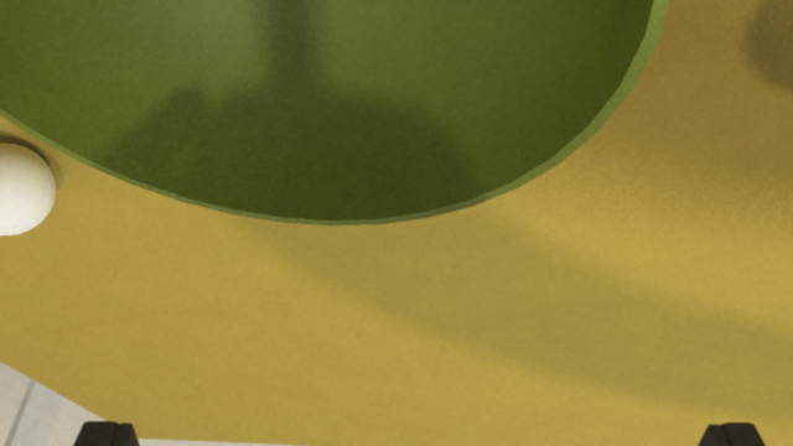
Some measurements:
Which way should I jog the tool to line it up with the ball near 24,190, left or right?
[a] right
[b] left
b
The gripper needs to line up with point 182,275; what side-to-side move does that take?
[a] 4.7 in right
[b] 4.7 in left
b
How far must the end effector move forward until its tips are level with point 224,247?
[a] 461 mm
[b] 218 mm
b
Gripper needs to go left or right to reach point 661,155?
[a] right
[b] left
a
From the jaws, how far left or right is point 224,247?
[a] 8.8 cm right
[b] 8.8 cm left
b
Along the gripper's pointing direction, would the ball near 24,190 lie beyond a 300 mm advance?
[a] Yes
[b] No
b
